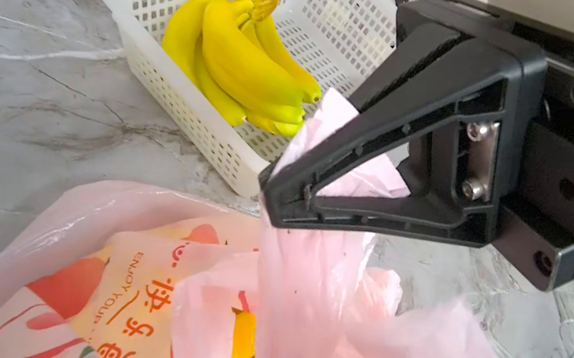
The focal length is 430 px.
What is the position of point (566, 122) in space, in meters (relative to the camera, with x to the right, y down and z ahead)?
(0.084, -0.016, 0.121)

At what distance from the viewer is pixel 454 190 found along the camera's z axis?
0.14m

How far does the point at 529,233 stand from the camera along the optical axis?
13.1 centimetres

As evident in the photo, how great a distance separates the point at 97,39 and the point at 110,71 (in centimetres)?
4.4

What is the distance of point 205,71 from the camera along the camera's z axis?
1.516 ft

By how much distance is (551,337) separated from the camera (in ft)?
1.71

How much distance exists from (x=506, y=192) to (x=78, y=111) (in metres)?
0.41

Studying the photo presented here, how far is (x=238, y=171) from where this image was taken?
0.41 m

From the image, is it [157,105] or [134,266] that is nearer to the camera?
[134,266]

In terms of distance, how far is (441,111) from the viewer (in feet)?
0.41

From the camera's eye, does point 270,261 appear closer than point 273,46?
Yes

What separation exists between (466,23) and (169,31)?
38.6 cm

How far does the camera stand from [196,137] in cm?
44.4

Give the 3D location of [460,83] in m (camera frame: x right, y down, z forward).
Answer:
(0.051, -0.026, 0.120)

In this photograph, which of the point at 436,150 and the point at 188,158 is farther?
the point at 188,158

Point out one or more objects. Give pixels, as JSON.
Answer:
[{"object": "bag handle", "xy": [308, 306]}]

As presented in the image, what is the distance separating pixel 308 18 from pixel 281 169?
548 millimetres

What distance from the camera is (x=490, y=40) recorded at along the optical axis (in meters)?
0.12
